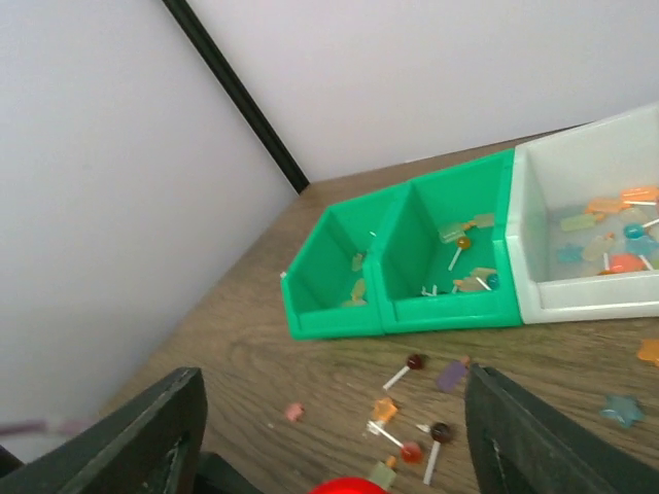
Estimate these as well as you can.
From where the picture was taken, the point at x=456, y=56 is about 56.5 centimetres away.
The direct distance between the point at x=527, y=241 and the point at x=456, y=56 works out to 36.9 centimetres.
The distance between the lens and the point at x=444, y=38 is 55.6 centimetres.
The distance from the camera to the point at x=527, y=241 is 31.1 centimetres.
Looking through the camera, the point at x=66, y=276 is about 65.9 centimetres away.
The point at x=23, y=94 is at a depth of 62.5 centimetres.
